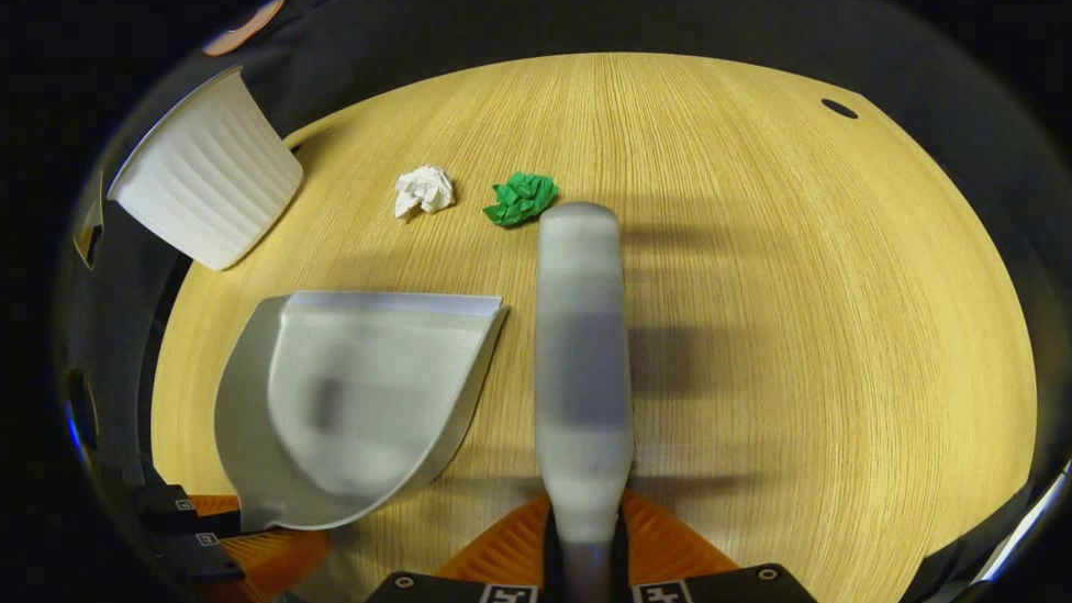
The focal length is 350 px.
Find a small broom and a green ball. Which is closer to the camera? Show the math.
Small broom: pixel (582, 363), depth ≈ 11.1 cm
Green ball: pixel (521, 199), depth ≈ 19.5 cm
Depths: 11.1 < 19.5
Closer: small broom
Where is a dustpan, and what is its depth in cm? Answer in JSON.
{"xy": [363, 395], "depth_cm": 18.0}
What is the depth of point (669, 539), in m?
0.10
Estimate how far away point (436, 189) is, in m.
0.21
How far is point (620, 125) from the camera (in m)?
0.24
